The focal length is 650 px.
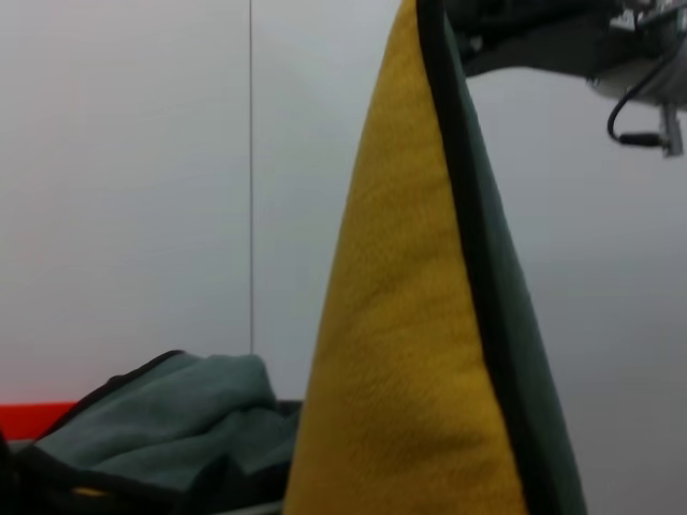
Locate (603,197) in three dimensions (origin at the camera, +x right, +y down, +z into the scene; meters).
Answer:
(0.328, -0.077, 0.808)

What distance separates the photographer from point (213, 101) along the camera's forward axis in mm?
602

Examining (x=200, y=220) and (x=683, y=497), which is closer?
(x=200, y=220)

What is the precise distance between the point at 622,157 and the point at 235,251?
50.3cm

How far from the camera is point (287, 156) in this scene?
66.4 cm

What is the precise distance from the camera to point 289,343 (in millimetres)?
631

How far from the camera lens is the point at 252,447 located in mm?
326

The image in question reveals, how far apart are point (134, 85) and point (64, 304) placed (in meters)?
0.191

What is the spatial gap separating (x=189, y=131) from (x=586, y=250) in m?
0.501

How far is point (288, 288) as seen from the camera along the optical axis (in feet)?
2.096

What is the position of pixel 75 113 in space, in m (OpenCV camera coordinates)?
(-0.198, -0.113, 0.501)

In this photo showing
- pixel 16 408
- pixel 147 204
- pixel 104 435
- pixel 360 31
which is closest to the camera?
pixel 104 435

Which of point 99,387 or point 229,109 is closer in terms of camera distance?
point 99,387

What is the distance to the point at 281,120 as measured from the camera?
66.5 centimetres

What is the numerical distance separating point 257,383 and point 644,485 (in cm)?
54.7

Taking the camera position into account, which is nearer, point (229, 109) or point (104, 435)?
point (104, 435)

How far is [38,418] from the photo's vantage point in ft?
1.481

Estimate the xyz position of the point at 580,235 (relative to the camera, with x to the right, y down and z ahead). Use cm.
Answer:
(30.1, -3.1, 81.2)

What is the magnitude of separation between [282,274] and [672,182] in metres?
0.479

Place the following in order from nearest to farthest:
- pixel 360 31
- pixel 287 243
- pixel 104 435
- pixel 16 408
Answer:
pixel 104 435, pixel 16 408, pixel 287 243, pixel 360 31

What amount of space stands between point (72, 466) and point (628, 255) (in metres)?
0.679

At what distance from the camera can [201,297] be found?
1.847 feet

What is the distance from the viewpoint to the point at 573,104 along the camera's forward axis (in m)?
0.847
